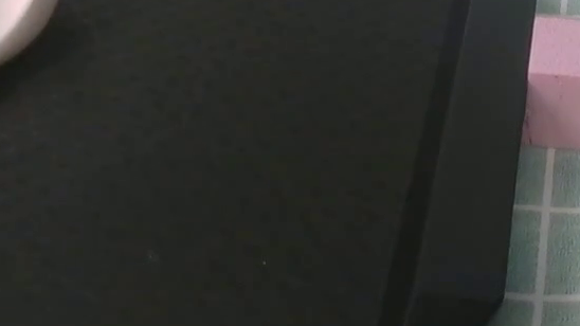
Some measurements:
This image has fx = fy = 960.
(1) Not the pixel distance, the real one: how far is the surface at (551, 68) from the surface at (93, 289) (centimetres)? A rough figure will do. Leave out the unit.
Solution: 17
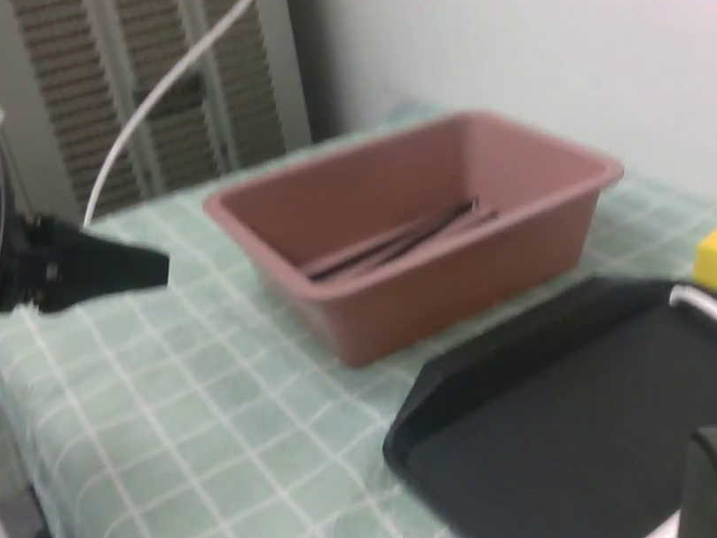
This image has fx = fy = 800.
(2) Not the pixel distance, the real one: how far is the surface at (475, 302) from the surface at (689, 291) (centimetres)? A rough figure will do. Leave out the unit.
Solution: 17
